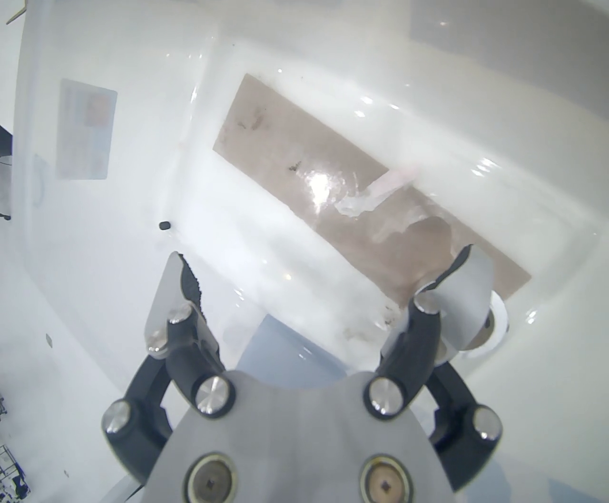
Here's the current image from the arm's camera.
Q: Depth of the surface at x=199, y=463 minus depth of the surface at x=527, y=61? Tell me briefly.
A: Looks like -5.3 cm.
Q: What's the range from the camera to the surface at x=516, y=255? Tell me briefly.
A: About 11.6 cm.
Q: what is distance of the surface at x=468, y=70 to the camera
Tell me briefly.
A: 10.9 cm or so.
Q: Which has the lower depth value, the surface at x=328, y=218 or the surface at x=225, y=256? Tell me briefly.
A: The surface at x=328, y=218 is nearer the lens.
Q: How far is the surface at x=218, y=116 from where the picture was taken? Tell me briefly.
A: The camera is 16.8 cm from the surface at x=218, y=116.
